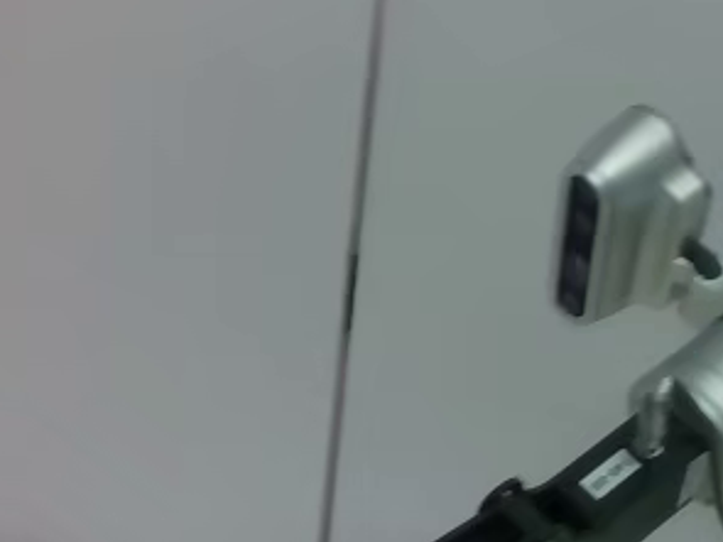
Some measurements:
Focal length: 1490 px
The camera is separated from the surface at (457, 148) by 778 mm.
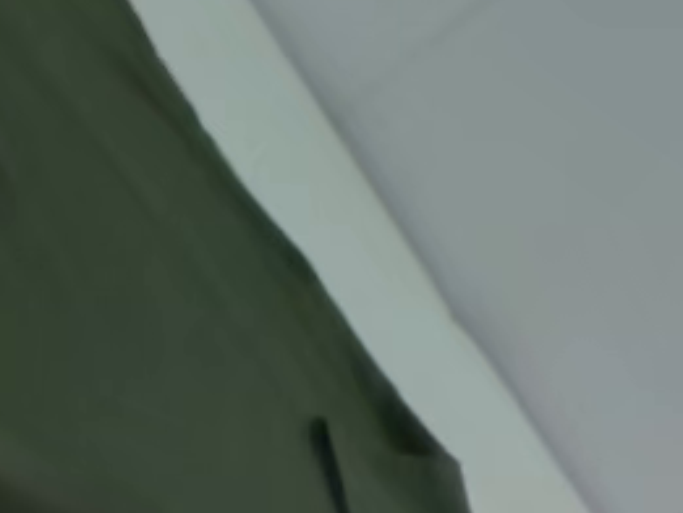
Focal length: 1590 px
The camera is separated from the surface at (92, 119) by 647 mm.
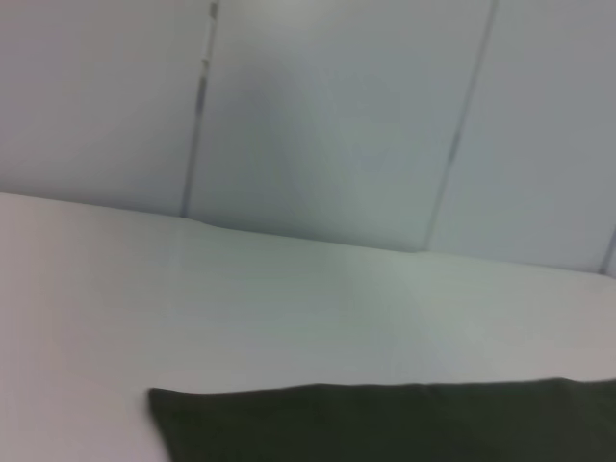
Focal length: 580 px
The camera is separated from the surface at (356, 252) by 844 mm.
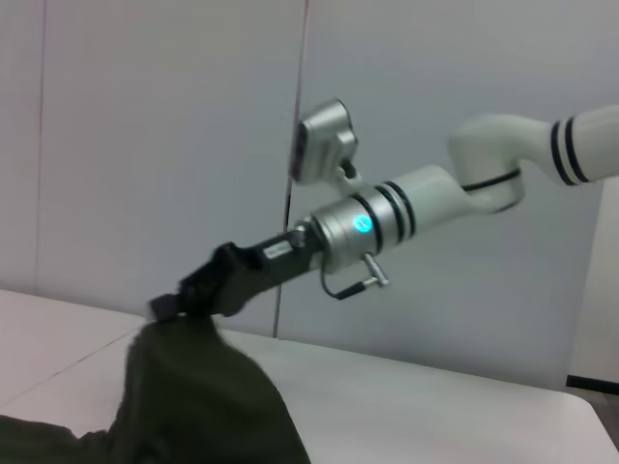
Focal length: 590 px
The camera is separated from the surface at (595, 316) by 2184 mm.
